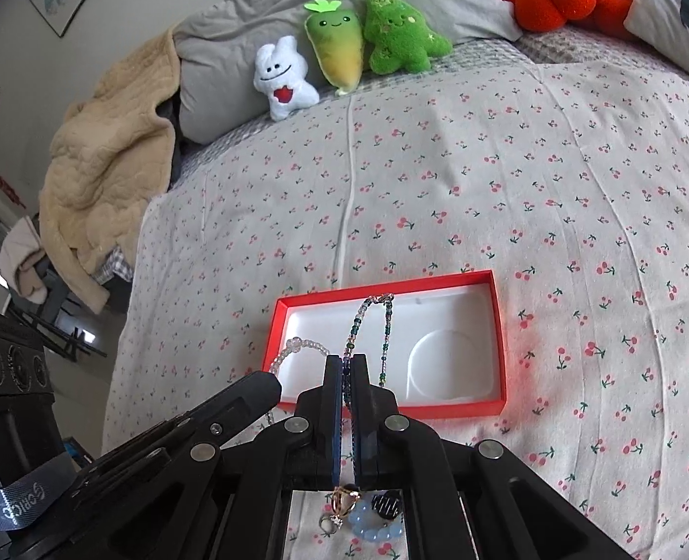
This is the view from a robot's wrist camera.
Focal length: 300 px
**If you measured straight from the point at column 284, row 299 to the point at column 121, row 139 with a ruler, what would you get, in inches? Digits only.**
32.7

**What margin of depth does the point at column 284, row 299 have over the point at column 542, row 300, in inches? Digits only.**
2.0

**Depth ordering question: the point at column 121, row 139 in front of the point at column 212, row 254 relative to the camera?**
no

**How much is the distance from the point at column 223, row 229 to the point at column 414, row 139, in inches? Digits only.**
13.2

